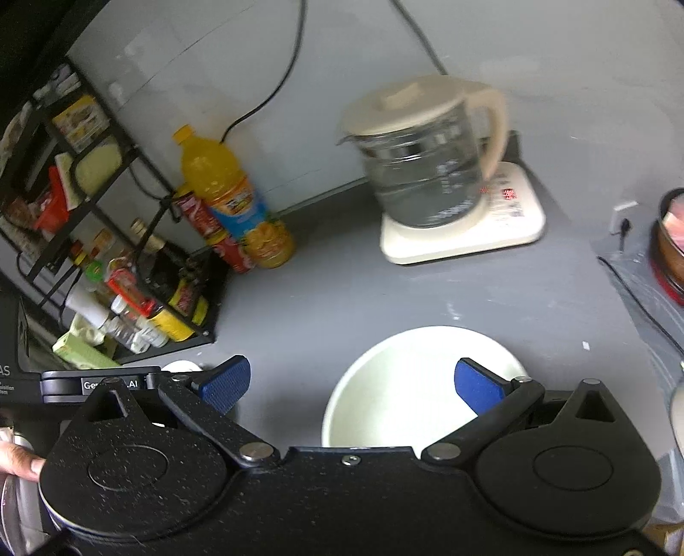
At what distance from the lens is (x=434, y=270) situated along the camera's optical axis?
384 mm

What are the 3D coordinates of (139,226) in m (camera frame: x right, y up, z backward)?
(-0.362, 0.099, -0.444)

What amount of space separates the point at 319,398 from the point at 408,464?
0.31 m

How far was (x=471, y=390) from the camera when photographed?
0.375 feet

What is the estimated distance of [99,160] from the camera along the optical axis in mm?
334

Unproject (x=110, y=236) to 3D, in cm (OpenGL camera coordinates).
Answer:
(-37.3, 7.4, -38.0)

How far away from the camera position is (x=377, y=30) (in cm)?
32.0

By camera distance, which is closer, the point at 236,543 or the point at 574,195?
the point at 236,543

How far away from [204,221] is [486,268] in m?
0.44

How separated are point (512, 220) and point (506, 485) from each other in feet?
1.19

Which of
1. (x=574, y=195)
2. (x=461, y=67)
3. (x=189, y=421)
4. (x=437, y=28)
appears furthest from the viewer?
(x=574, y=195)

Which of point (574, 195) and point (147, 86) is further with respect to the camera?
point (574, 195)

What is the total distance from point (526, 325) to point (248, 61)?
48.7 centimetres

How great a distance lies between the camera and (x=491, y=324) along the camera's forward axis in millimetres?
307

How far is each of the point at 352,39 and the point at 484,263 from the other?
0.34 metres

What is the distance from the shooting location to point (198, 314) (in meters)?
0.49

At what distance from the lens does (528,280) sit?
316 mm

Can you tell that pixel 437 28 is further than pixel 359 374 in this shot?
Yes

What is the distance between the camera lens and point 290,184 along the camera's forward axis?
0.52 meters

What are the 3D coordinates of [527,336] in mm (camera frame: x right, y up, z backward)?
(178, -53, -280)

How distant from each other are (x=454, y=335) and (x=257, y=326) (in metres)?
0.33

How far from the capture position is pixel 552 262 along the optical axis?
31.1 cm

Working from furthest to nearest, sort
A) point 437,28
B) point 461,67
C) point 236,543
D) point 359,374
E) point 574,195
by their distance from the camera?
point 574,195 > point 461,67 > point 437,28 > point 359,374 > point 236,543
